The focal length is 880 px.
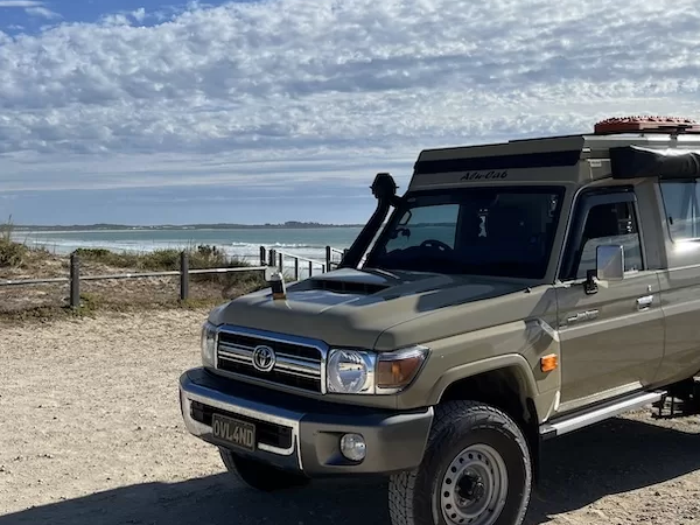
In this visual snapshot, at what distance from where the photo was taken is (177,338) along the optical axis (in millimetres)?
13380

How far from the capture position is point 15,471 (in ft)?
21.6

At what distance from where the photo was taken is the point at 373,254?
6.23 metres

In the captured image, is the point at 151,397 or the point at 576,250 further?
the point at 151,397

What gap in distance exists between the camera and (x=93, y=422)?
810 cm

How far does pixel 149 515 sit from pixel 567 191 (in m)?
3.28

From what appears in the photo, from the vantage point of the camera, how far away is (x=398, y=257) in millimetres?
6066

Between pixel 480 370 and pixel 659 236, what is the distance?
6.71 feet

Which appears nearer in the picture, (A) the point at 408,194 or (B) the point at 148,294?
(A) the point at 408,194

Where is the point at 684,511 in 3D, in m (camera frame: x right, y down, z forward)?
(2.05, 1.53, 5.58)

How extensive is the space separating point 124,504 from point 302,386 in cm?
195

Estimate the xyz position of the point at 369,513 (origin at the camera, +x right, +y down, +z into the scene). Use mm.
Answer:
(117, 1567, 5601)

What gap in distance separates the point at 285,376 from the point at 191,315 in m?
11.1

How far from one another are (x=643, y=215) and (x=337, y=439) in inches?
110

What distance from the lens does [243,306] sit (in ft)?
16.6

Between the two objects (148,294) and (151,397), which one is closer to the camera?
(151,397)

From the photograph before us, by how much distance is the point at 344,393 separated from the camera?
14.5 ft

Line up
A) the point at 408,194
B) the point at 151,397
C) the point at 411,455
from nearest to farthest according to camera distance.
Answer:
1. the point at 411,455
2. the point at 408,194
3. the point at 151,397

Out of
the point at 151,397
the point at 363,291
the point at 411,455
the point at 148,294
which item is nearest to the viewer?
the point at 411,455

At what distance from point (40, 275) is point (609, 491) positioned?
15.0 m

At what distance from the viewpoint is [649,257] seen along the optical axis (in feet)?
19.3

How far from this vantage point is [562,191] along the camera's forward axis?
17.9 ft

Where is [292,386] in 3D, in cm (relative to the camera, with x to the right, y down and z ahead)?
(-31, 66, 469)
